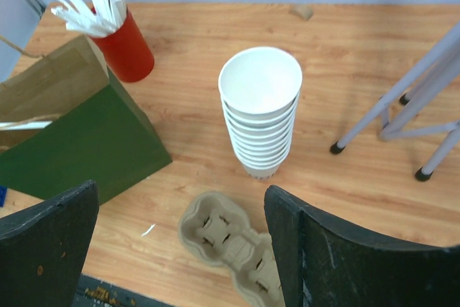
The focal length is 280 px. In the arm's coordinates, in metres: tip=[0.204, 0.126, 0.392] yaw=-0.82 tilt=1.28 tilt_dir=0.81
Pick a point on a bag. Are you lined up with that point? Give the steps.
Bag: at (73, 135)
Spot straight below the gripper: (231, 240)
Offset right in the picture ≈ -0.192 m
Offset up in the picture ≈ 0.126 m
Picture right, in the arm's axes = (cos(yaw), sin(yaw)) = (cos(-0.82), sin(-0.82)) = (0.682, -0.731)
Picture up, in the arm's axes = (-sin(yaw), cos(yaw)) = (0.731, 0.682)
Move = offset right × picture right + offset up × picture up = -0.192 × (0.682, -0.731) + 0.126 × (0.731, 0.682) = (-0.039, 0.226) m
New position = tip + move = (0.204, 0.126) + (-0.039, 0.226) = (0.165, 0.352) m
Length of the move = √((-0.039)² + 0.226²) = 0.229 m
Lined up (within 0.02 m)? 0.229 ≥ 0.02, so no
